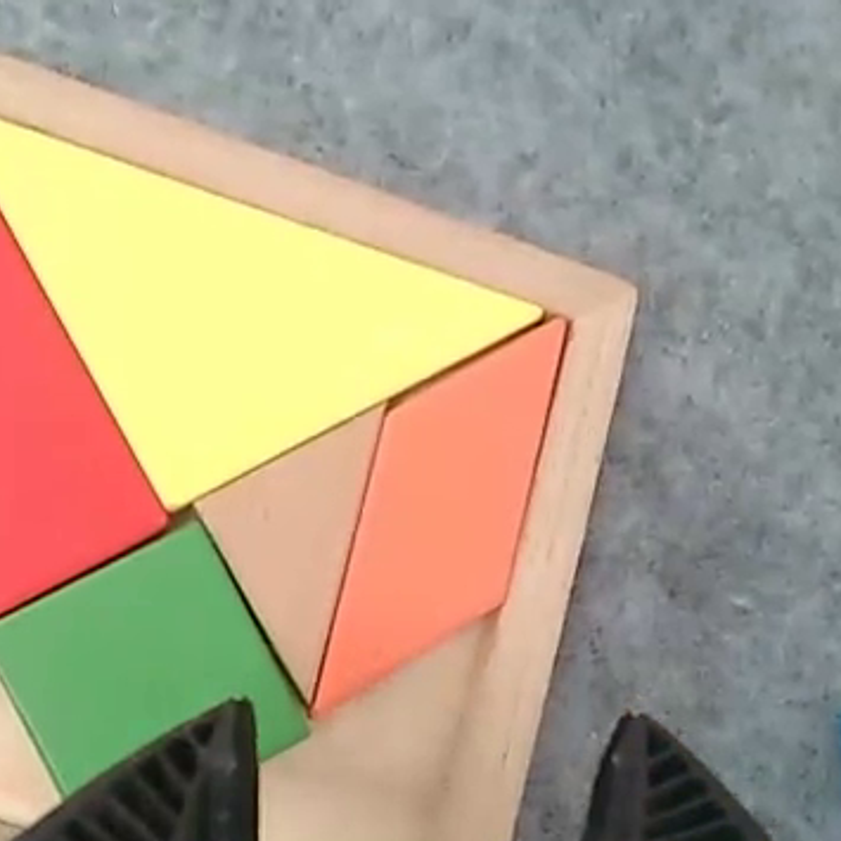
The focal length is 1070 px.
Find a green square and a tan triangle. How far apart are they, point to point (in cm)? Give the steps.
Green square: pixel (145, 640), depth ≈ 16.0 cm
Tan triangle: pixel (283, 522), depth ≈ 16.7 cm
Gap across the image ≈ 2.7 cm
Depth gap = 16.7 - 16.0 = 0.7 cm
Total distance = √(gap across the image² + depth gap²) = √(2.7² + 0.7²) = 2.8 cm
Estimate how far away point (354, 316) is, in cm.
17.4
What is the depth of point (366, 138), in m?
0.186
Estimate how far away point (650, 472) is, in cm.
18.6
